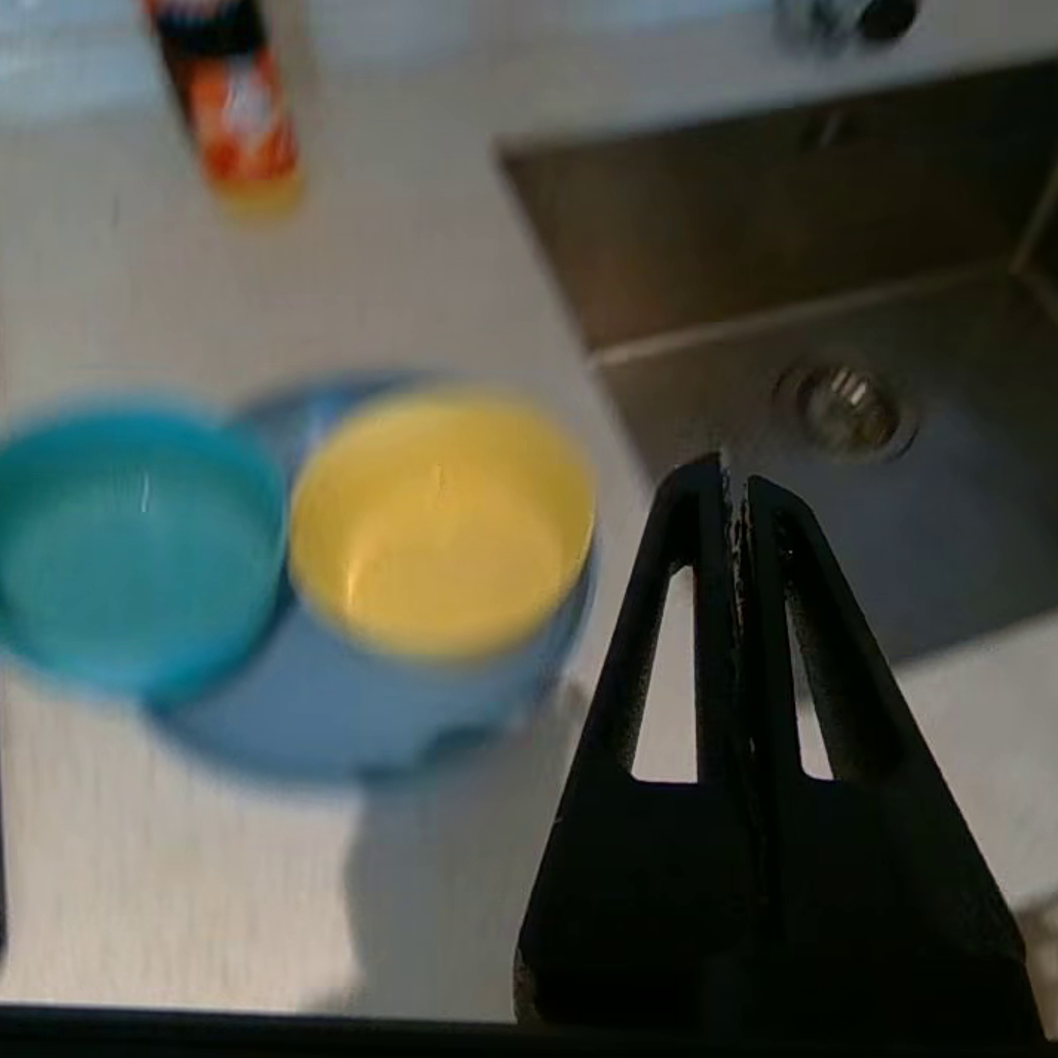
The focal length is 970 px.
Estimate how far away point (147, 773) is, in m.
0.366
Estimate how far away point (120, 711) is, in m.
0.379
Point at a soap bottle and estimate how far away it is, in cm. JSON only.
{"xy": [221, 69], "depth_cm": 45.6}
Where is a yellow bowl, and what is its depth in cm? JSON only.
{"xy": [445, 488], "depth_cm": 42.4}
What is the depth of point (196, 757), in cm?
35.0
